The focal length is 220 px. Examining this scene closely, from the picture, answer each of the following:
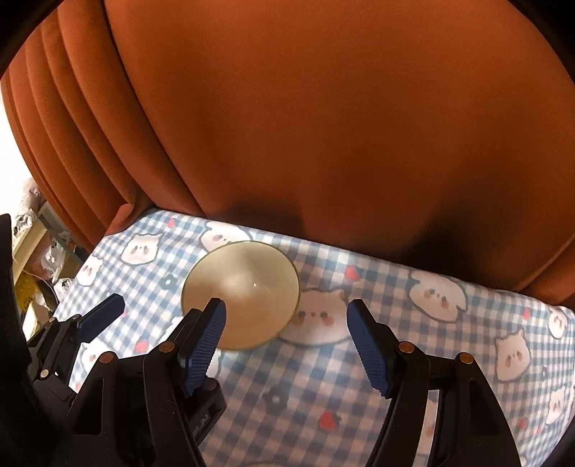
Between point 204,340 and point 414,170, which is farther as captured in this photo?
point 414,170

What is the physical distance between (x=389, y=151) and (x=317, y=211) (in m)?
0.126

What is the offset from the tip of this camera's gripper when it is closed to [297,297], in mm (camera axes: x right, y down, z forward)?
(10, 11, 75)

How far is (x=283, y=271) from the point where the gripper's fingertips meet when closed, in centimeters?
10.7

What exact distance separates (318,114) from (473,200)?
178 millimetres

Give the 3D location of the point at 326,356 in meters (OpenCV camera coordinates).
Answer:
(0.046, 0.126, 0.229)

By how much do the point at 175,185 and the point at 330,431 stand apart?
16.29 inches

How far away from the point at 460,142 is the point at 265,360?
298 millimetres

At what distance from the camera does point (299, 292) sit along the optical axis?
0.207 metres

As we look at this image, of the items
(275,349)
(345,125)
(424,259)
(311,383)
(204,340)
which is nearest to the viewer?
(204,340)

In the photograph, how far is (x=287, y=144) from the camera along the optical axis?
211mm

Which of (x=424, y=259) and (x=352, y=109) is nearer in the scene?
(x=352, y=109)

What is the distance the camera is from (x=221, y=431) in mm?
176

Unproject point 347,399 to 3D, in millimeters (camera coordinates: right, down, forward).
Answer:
(68, 167, 193)

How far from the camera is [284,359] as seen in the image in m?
0.231

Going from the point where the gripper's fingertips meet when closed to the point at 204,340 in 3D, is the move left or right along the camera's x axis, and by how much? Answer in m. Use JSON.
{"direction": "left", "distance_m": 0.036}

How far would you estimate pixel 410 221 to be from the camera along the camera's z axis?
0.228 m

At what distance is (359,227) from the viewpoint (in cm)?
27.1

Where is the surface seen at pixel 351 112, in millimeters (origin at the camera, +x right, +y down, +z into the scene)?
(55, -113, 157)

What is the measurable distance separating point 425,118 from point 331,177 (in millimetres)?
119

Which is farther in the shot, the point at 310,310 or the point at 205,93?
the point at 310,310

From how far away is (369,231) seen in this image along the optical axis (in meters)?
0.270

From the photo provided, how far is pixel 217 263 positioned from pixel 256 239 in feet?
0.343

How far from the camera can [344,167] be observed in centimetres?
20.9

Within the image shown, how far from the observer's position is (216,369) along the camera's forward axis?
226 millimetres

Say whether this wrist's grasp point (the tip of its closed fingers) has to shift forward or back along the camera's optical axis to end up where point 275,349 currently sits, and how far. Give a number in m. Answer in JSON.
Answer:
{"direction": "forward", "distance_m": 0.110}

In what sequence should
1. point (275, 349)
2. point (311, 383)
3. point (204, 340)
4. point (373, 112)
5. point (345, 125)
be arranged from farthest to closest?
point (275, 349) → point (311, 383) → point (345, 125) → point (373, 112) → point (204, 340)
